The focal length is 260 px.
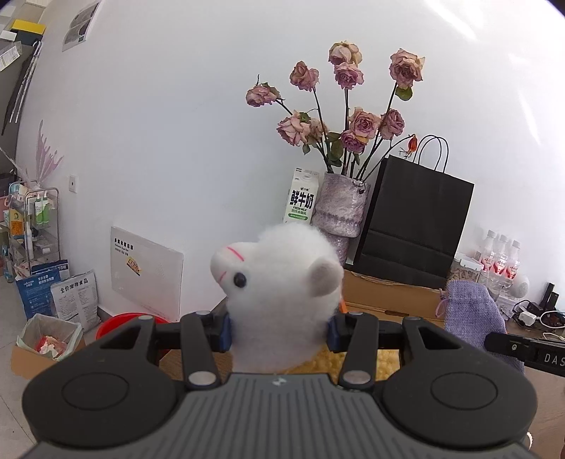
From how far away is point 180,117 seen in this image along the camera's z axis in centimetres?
82.7

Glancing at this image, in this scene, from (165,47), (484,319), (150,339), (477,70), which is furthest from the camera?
(165,47)

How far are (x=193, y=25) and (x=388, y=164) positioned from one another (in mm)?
894

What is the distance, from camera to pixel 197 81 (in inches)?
30.91

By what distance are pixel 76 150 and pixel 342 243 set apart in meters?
1.341

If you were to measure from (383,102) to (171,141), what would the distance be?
72.3 cm

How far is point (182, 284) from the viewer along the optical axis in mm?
962

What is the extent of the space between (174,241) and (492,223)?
110.6cm

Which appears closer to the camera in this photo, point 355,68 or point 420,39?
point 355,68

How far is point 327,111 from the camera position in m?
0.707

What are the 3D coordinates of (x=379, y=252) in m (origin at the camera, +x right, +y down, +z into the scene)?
(0.252, 0.042, 0.641)

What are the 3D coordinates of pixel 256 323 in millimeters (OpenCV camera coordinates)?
(-10, 38, 111)

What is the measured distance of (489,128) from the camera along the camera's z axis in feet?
1.885

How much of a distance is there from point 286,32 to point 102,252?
122.1 cm

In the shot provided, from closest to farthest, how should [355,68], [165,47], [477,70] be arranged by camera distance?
[355,68] → [477,70] → [165,47]

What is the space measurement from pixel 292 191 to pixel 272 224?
0.171 m

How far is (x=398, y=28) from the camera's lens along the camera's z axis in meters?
0.581

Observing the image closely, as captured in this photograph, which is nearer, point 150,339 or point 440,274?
point 150,339

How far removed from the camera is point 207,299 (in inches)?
37.12

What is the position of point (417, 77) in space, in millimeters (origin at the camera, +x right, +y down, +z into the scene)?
(261, -303, 385)

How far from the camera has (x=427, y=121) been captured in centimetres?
63.2

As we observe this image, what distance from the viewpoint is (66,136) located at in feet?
3.341

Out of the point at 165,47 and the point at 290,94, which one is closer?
the point at 290,94
